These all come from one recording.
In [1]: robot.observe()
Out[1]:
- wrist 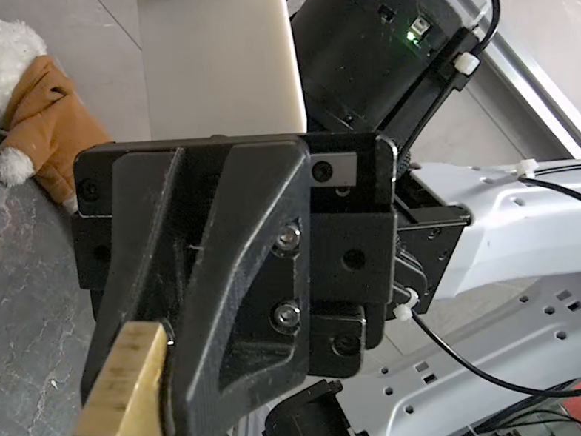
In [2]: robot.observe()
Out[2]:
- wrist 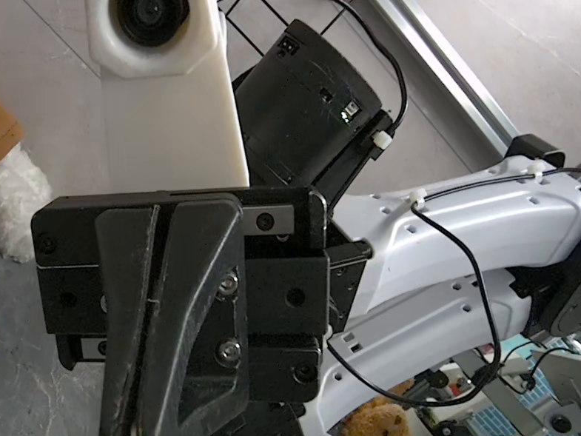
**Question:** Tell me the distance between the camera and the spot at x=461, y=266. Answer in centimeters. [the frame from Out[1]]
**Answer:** I'd estimate 30.4 centimeters.

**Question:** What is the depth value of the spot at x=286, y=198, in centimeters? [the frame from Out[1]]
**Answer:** Maybe 12.9 centimeters.

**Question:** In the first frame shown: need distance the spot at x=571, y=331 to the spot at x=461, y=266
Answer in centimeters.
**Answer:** Estimated: 14.8 centimeters.

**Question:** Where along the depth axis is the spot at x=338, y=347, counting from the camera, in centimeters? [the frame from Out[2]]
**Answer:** Looks like 41.0 centimeters.

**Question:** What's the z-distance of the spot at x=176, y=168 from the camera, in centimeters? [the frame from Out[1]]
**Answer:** I'd say 13.3 centimeters.

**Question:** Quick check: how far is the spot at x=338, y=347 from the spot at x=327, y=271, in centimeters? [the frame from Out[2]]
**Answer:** They're about 24.8 centimeters apart.

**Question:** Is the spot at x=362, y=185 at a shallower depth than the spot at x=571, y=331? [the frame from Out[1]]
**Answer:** Yes

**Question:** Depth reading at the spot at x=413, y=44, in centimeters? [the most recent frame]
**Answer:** It's about 65.3 centimeters away.

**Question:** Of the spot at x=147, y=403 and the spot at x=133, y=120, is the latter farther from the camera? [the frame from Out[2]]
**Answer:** Yes

